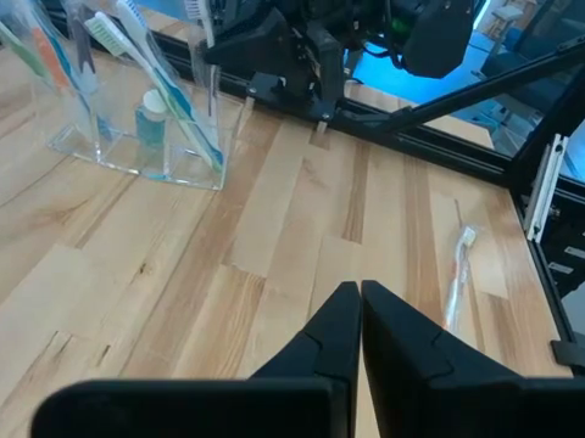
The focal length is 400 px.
Looking at this photo, what's the depth of point x=5, y=102?
[A] 28.3 centimetres
[B] 71.1 centimetres
[C] 44.9 centimetres
Answer: [C] 44.9 centimetres
Looking at this photo, what's the depth of the small blue tube @ x=151, y=121?
[A] 11.5 centimetres
[B] 38.1 centimetres
[C] 69.1 centimetres
[D] 21.0 centimetres
Answer: [B] 38.1 centimetres
Looking at this photo, what's the depth of point x=553, y=21?
[A] 338.2 centimetres
[B] 215.6 centimetres
Answer: [B] 215.6 centimetres
Looking at this photo, what's the depth of point x=83, y=237?
[A] 121.2 centimetres
[B] 35.2 centimetres
[C] 19.0 centimetres
[D] 65.3 centimetres
Answer: [B] 35.2 centimetres
Looking at this photo, what's the depth of point x=307, y=113?
[A] 36.8 centimetres
[B] 56.0 centimetres
[C] 24.2 centimetres
[D] 15.9 centimetres
Answer: [B] 56.0 centimetres
Looking at this photo, what's the depth of point x=160, y=201?
[A] 40.3 centimetres
[B] 86.7 centimetres
Answer: [A] 40.3 centimetres
Point x=530, y=45 or point x=304, y=119: which one is farther away from the camera?
[A] point x=304, y=119
[B] point x=530, y=45
Answer: [B] point x=530, y=45
How much distance lies between the small blue tube @ x=151, y=121 and point x=307, y=113, point to point?
[A] 24.2 centimetres
[B] 50.9 centimetres
Answer: [A] 24.2 centimetres
